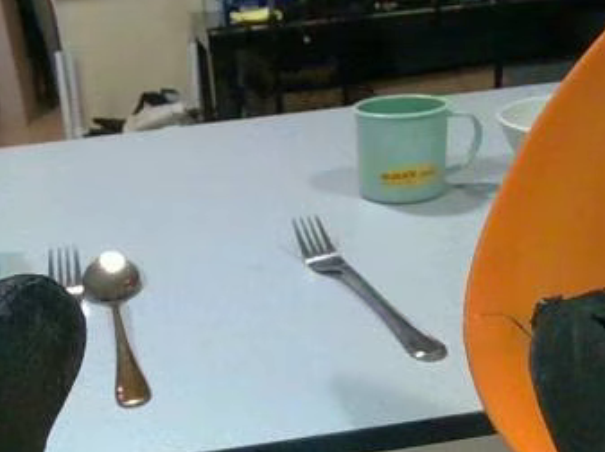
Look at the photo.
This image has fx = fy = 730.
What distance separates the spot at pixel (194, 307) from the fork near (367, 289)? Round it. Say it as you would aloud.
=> twelve centimetres
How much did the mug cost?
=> I can't tell the mug's price from a photo.
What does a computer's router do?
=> Directs data between networks
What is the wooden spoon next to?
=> The spoon is metal; it's beside a fork.
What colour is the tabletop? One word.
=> White
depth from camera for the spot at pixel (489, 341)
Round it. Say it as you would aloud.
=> twenty-four centimetres
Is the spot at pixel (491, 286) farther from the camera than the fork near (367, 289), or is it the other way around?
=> the fork near (367, 289)
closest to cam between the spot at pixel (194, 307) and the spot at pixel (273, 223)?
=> the spot at pixel (194, 307)
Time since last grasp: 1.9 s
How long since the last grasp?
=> It has been 1.9 s since the last grasp.
